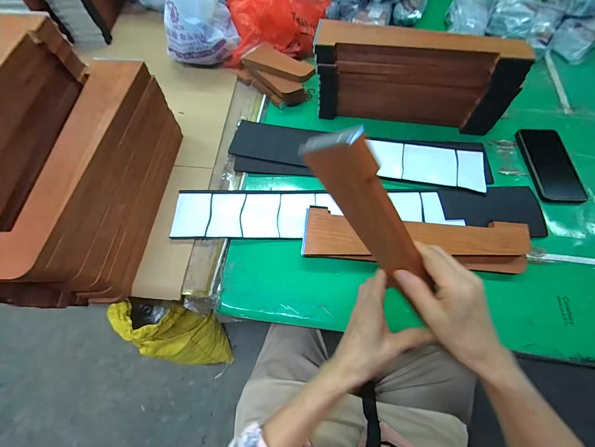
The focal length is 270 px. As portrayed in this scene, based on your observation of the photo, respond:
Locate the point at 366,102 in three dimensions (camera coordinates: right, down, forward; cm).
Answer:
(14.3, -25.2, 55.1)

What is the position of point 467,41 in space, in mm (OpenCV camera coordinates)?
(275, -294, 429)

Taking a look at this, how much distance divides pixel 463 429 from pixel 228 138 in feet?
2.30

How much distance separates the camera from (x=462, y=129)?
550 millimetres

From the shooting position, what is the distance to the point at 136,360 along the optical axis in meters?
1.03

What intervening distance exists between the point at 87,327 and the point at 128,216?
3.075ft

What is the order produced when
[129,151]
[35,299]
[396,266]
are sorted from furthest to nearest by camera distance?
[129,151]
[35,299]
[396,266]

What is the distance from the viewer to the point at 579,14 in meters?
0.60

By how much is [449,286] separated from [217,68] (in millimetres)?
706

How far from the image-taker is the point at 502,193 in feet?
1.55

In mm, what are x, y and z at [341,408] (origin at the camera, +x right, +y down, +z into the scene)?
(74, 313, 449)

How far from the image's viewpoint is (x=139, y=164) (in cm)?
43.9

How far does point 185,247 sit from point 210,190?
0.12 m

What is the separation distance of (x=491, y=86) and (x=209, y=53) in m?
0.58

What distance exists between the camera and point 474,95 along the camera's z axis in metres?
0.49

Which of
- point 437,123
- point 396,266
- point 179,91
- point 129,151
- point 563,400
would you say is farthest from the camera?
point 563,400

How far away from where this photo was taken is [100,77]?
40.5 cm

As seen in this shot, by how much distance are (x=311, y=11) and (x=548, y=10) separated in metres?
0.58

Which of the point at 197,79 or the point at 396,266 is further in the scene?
the point at 197,79

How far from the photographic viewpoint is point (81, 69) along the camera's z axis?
41.0 cm

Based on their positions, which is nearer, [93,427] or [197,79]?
[197,79]

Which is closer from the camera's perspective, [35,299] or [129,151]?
[35,299]

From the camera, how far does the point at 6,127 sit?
309 mm
